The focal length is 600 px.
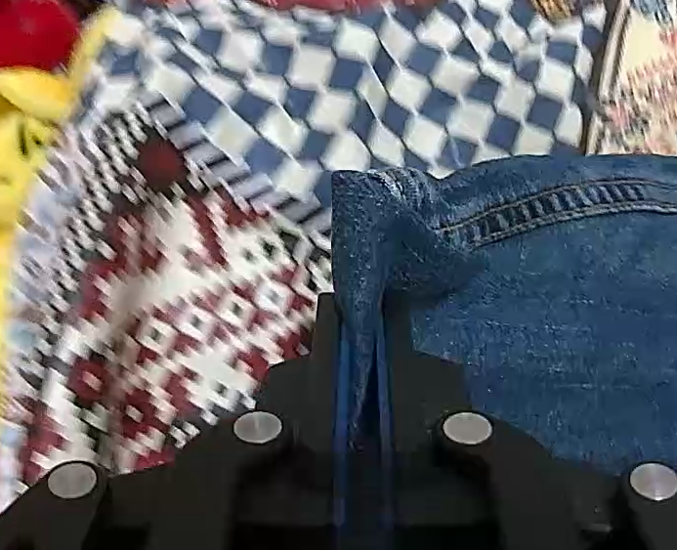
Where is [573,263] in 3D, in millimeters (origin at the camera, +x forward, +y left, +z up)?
(149, -61, 1)

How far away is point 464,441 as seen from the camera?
0.252 ft

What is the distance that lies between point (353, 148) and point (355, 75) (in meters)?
0.03

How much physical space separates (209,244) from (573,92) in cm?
15.9

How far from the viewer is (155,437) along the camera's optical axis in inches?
7.17

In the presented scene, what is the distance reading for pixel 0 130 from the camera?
10.36 inches

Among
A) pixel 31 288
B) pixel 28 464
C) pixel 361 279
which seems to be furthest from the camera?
pixel 31 288

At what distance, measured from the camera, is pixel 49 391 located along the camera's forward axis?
0.15 meters

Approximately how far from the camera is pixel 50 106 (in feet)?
0.88

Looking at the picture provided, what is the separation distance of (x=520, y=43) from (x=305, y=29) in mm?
95

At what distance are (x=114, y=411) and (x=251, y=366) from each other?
1.88 inches

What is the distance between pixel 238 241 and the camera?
8.01 inches

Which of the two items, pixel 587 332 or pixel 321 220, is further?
pixel 321 220

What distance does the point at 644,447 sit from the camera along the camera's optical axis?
137mm

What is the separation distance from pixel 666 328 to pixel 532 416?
0.141ft

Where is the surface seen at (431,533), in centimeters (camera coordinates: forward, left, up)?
(6.9, -1.1, -3.3)

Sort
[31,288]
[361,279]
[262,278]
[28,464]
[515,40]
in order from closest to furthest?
[361,279] < [28,464] < [31,288] < [262,278] < [515,40]

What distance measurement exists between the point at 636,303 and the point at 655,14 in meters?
0.18

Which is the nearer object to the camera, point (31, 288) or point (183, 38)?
point (31, 288)

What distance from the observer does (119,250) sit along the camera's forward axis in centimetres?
16.9

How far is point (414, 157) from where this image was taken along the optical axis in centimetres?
22.5

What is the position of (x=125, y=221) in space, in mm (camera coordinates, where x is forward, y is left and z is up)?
(173, 64, 14)

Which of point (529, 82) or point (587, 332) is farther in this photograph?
point (529, 82)
